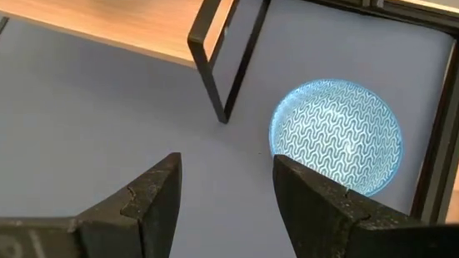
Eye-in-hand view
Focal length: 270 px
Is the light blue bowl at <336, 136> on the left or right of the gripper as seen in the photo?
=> right
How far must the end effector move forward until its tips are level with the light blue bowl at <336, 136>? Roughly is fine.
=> 16 cm
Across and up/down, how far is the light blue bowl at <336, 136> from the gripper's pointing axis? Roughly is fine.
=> 13 cm right / 6 cm down
